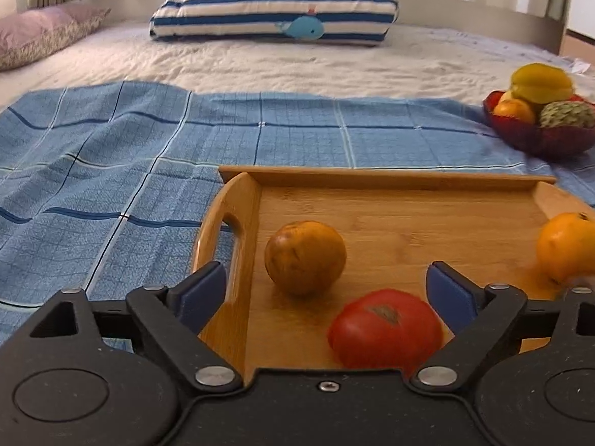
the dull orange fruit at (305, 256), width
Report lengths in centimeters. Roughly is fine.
I'd estimate 5 centimeters.
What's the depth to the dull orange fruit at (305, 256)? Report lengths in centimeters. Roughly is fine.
About 23 centimeters.
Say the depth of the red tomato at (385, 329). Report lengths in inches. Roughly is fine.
Depth: 7 inches.
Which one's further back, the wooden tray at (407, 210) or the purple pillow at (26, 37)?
The purple pillow, by depth.
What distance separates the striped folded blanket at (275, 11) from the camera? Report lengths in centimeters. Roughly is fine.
Maybe 97 centimeters.
